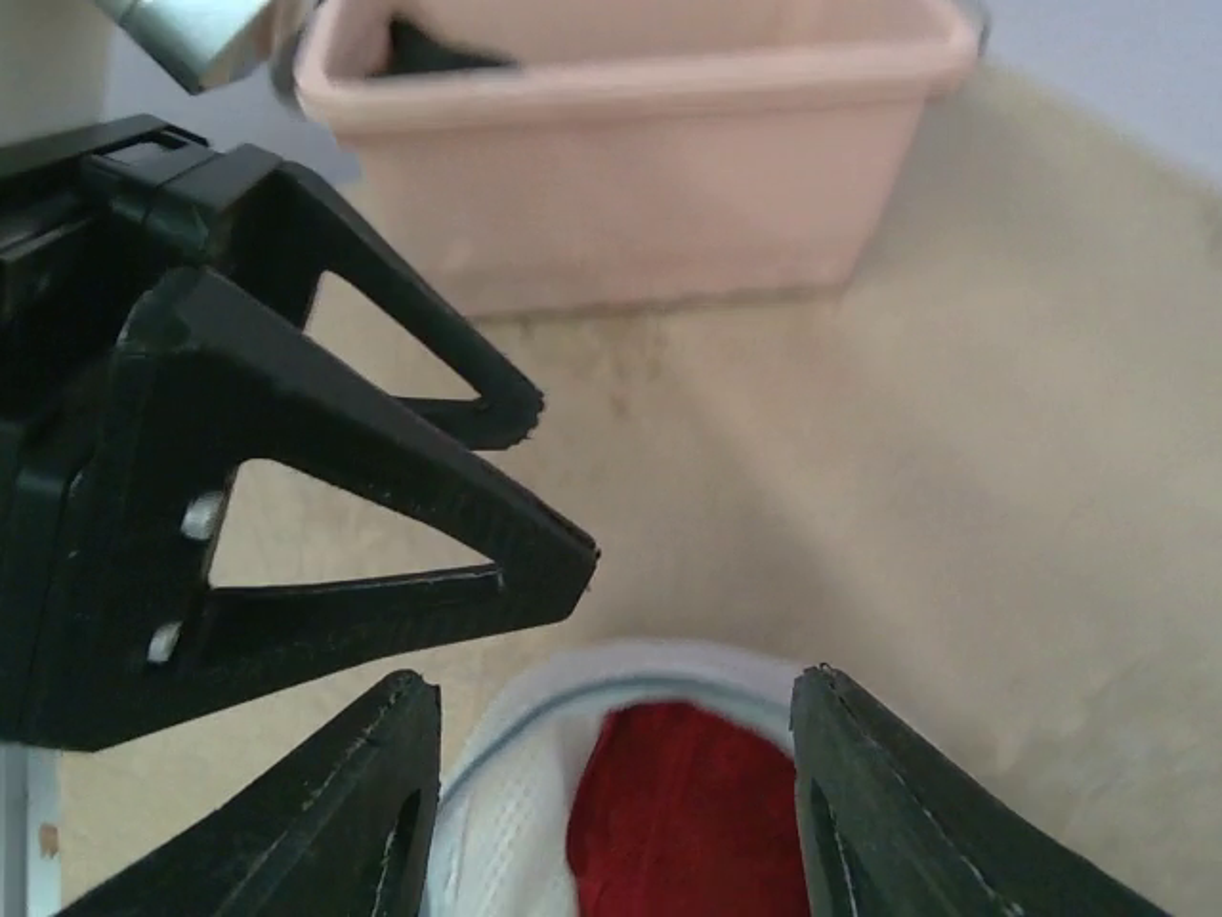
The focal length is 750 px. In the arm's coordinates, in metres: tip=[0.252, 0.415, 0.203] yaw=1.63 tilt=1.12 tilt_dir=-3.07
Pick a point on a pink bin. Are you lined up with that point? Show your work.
Pink bin: at (676, 148)
Spot straight below the gripper: (629, 913)
Error right in the image ≈ 0.022 m
Error up in the image ≈ 0.274 m
Image right, in the arm's axes = (cos(yaw), sin(yaw)) = (cos(1.63), sin(1.63)) = (-0.059, 0.998)
Image up, in the arm's axes = (-sin(yaw), cos(yaw)) = (-0.998, -0.059)
Move = error right × image right + error up × image up = 0.022 × (-0.059, 0.998) + 0.274 × (-0.998, -0.059) = (-0.275, 0.006) m
New position = tip + move = (0.252, 0.415) + (-0.275, 0.006) = (-0.023, 0.421) m
Length of the move = √((-0.275)² + 0.006²) = 0.275 m
Lined up (within 0.02 m)? 0.275 ≥ 0.02, so no
